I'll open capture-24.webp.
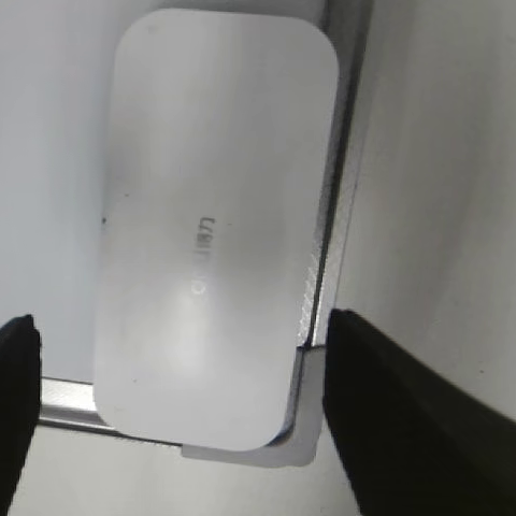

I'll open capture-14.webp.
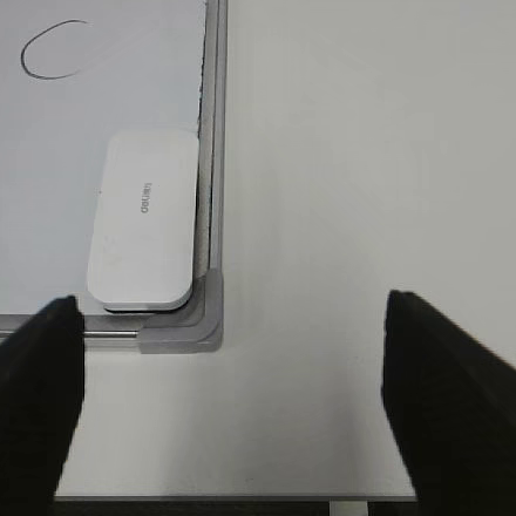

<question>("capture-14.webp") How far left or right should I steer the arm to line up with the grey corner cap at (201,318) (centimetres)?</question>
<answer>left by 1.5 cm</answer>
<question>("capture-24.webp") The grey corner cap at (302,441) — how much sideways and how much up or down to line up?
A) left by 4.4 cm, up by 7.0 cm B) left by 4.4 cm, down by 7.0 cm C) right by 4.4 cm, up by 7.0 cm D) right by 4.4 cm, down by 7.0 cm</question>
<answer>D</answer>
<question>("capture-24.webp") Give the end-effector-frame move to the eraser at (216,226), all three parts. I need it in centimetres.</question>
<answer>right by 1.2 cm, up by 0.9 cm, forward by 5.1 cm</answer>
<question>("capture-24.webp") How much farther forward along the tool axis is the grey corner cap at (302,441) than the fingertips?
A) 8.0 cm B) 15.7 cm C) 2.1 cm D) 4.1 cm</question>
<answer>D</answer>
